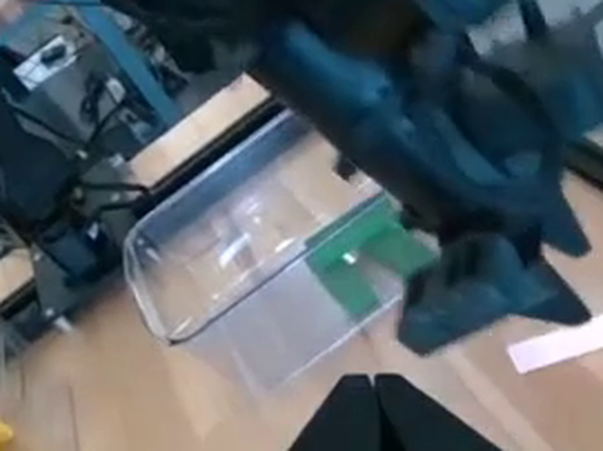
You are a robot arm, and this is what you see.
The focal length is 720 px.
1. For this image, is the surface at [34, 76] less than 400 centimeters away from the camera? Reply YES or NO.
YES
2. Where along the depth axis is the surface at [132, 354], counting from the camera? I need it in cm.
Approximately 61.5 centimeters.
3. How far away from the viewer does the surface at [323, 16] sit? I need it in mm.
It's roughly 282 millimeters from the lens.
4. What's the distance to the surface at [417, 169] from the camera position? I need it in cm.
The camera is 32.4 centimeters from the surface at [417, 169].
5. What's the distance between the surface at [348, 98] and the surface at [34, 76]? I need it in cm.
It comes to 218.4 centimeters.
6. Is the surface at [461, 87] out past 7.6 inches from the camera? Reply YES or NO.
YES
